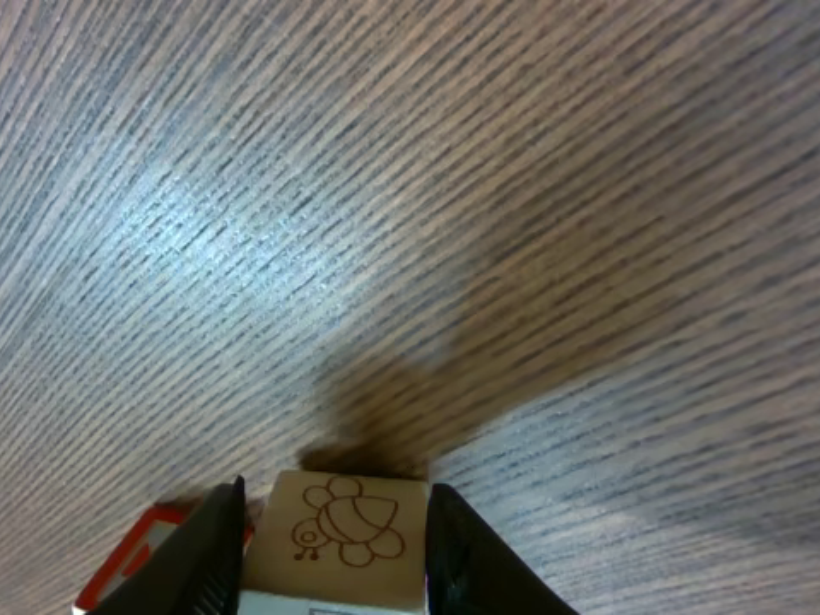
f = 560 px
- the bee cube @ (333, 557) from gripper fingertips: 0.3 inches
